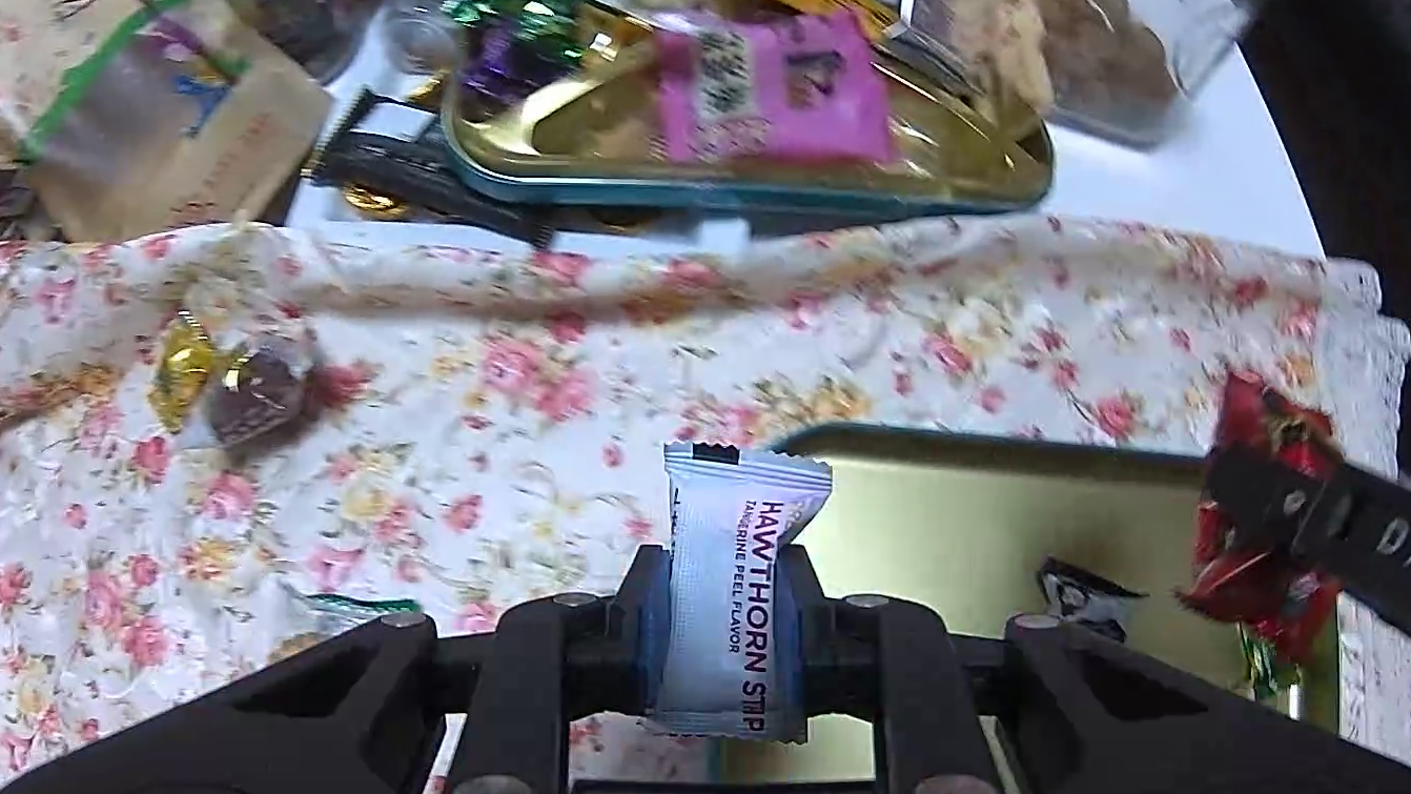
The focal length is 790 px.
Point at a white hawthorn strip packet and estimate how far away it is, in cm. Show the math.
Location: (739, 592)
Endpoints: (718, 736), (750, 451)
Span in the image = √((750 − 718)² + (736 − 451)²) = 287 px
Actual span ≈ 5.1 cm
Depth = focal length × actual span ÷ span in the image = 790 × 5.1 ÷ 287 = 14.0 cm
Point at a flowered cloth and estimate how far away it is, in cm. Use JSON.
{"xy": [508, 390], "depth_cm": 33.7}
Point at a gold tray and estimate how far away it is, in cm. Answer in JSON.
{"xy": [981, 528], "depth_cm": 32.6}
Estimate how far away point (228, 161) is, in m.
0.31
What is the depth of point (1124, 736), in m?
0.06
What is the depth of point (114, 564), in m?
0.28
